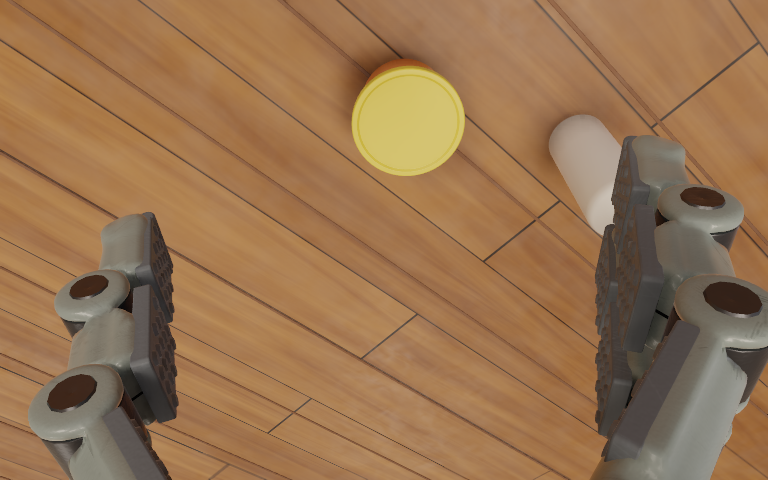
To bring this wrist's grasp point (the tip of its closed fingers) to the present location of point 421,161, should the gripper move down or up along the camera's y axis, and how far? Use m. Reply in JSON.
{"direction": "up", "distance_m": 0.072}

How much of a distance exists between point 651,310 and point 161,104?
558mm

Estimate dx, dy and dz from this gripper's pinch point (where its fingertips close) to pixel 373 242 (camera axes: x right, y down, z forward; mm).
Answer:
(-13, 7, 516)

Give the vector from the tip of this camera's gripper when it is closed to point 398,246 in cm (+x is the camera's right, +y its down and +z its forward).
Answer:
(1.8, 1.2, 52.0)

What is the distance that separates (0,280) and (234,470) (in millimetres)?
498

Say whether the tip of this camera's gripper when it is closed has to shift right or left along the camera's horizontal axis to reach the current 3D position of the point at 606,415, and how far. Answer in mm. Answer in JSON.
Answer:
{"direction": "right", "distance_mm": 46}

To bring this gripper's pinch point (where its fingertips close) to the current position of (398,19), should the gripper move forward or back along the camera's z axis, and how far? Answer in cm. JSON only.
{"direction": "forward", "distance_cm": 36.2}

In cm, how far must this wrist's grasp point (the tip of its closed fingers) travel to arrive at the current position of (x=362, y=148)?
37.1

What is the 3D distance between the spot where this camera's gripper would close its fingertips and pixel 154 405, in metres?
0.070

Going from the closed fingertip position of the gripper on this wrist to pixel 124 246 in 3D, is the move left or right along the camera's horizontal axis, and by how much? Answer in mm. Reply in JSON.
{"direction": "left", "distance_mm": 61}

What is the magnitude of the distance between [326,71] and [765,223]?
548 mm

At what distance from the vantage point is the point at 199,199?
624 millimetres

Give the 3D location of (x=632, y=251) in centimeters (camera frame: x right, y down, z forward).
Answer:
(4.5, 0.2, 9.8)

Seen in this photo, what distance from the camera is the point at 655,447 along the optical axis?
0.064 m

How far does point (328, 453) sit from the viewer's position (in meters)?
0.928

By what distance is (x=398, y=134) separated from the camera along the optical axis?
19.78 inches

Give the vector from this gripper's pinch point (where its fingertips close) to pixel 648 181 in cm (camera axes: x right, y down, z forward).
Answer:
(5.5, -0.8, -3.3)

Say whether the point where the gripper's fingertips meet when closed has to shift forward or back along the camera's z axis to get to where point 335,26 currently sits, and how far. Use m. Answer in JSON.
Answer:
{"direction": "forward", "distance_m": 0.366}

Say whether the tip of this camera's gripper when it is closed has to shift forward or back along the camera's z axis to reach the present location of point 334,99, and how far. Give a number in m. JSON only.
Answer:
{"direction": "forward", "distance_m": 0.408}

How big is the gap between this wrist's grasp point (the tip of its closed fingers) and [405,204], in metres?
0.486
